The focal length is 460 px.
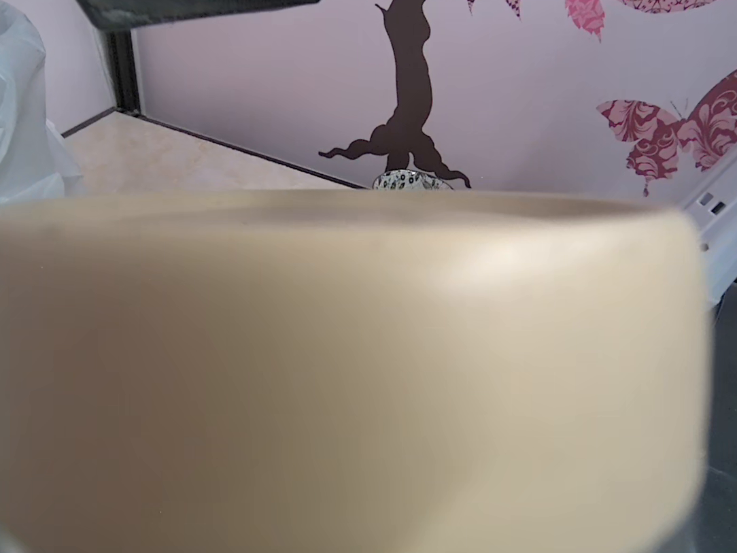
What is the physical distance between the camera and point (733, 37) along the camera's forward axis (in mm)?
572

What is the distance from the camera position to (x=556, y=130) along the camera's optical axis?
0.68 metres

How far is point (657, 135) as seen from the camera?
0.65 metres

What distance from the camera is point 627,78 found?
62.2cm

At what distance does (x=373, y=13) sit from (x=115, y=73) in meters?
0.48

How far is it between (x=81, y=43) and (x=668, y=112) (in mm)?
882

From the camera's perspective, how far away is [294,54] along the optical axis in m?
0.69

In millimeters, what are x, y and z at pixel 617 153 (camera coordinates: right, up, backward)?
(346, 163, -678)

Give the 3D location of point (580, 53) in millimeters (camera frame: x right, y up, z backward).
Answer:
(270, 272, -615)

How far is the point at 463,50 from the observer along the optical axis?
644mm

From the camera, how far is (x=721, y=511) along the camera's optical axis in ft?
1.43

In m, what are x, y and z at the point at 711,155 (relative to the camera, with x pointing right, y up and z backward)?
(0.449, 0.151, -0.651)

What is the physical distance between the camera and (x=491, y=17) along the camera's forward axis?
0.61 metres

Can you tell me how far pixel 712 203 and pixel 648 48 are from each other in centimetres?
33.8

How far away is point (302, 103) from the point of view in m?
0.73

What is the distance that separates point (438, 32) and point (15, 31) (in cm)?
55.6

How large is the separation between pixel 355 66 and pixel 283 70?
0.392 feet
